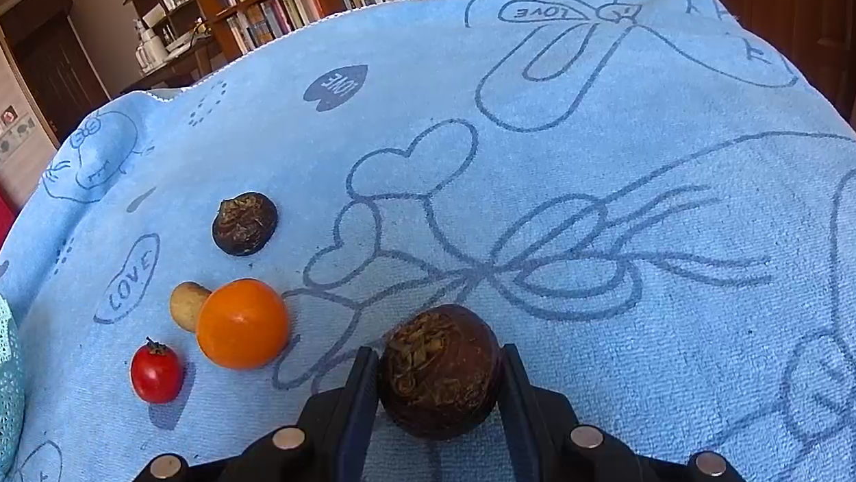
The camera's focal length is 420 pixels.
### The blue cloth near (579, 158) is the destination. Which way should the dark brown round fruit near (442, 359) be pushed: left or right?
right

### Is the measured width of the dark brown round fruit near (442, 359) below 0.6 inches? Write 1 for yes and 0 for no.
0

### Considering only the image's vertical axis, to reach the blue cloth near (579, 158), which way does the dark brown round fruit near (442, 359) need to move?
up

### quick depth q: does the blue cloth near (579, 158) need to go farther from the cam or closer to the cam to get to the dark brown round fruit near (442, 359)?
closer

